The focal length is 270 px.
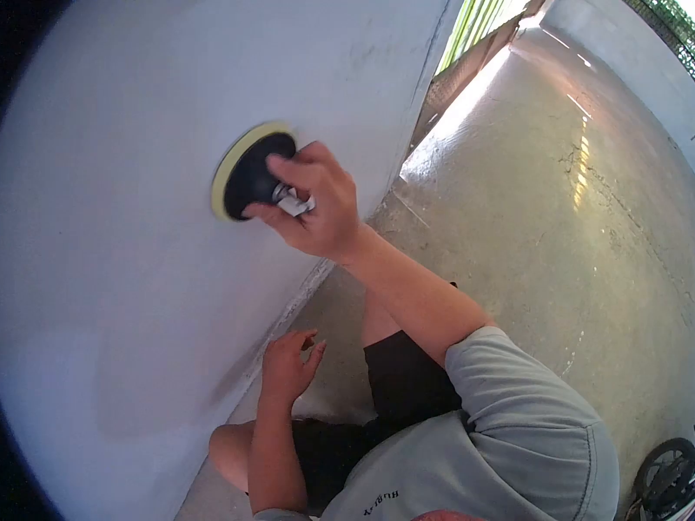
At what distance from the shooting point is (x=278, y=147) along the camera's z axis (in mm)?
205

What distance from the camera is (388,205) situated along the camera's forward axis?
2.810 feet

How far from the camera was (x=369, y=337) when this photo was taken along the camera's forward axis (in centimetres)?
42.7

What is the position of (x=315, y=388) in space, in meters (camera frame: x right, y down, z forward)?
(-0.105, 0.370, 0.716)

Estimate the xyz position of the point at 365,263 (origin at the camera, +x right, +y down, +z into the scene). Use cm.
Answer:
(2.0, 0.4, 29.4)

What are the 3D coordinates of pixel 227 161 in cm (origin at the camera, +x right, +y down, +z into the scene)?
(-8.9, -7.0, 17.1)

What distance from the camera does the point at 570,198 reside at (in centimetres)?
86.6

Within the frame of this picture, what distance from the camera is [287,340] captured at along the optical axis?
418 millimetres

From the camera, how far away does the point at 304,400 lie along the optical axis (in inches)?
27.99

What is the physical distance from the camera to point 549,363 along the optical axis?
0.726m

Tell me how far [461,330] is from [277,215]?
0.837 ft

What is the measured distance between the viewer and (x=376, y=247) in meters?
0.295

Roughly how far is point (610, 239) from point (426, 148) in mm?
1022

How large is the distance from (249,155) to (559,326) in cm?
106.8

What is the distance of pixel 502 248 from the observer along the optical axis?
0.816 m
